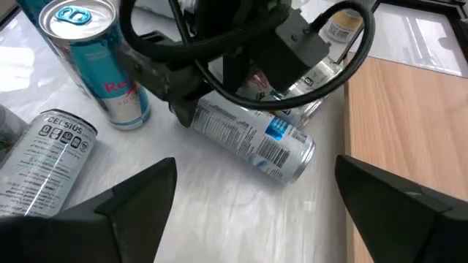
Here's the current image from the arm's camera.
(1) Is a right pan the correct fix for the can located at (78, 21) being off-centre?
Solution: no
(2) Which side should I shove the light wooden board located at (406, 101) from, right or left, so it slides out of the frame across the closer side edge?
Solution: left
